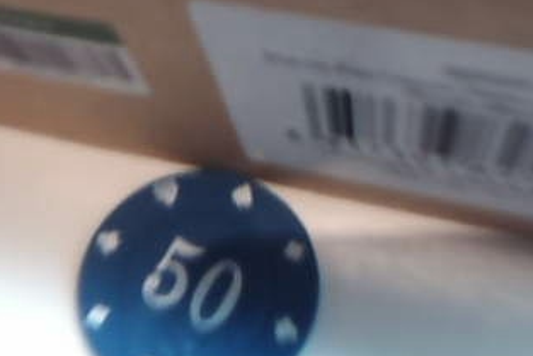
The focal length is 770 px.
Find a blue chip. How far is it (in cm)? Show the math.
Location: (200, 273)
Endpoints: (79, 288), (317, 288)
Apparent span = 317 − 79 = 238 px
True span ≈ 3.8 cm
Depth = focal length × true span ÷ apparent span = 770 × 3.8 ÷ 238 = 12.3 cm
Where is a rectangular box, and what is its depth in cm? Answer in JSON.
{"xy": [510, 62], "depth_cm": 7.0}
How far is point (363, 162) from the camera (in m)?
0.10
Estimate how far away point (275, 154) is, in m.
0.11
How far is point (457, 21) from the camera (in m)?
0.07
